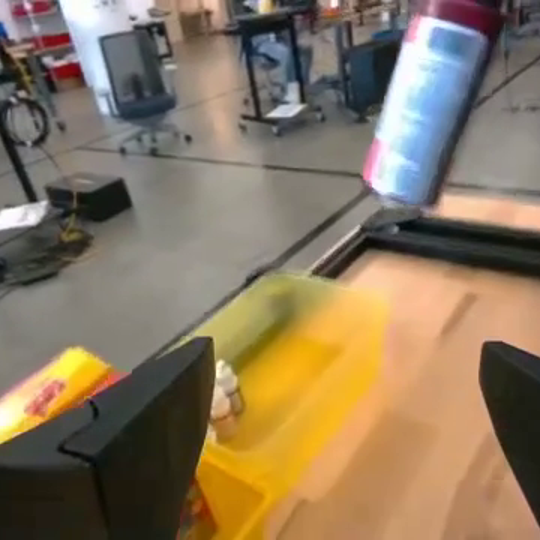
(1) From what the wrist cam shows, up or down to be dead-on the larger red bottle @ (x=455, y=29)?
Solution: up
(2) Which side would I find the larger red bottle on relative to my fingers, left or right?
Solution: right
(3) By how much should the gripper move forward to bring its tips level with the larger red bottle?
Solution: 92 millimetres
